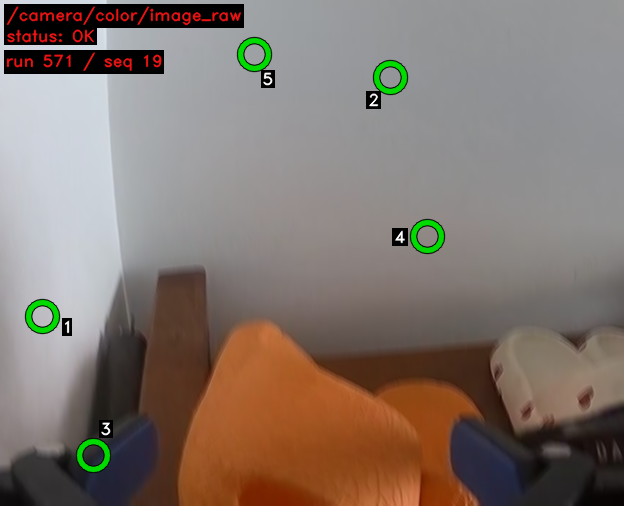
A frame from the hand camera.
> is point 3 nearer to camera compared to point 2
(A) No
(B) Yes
B
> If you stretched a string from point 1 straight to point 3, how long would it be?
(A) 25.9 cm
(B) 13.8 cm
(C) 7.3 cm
B
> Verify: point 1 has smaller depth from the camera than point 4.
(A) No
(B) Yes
B
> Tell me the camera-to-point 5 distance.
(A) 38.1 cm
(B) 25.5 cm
A
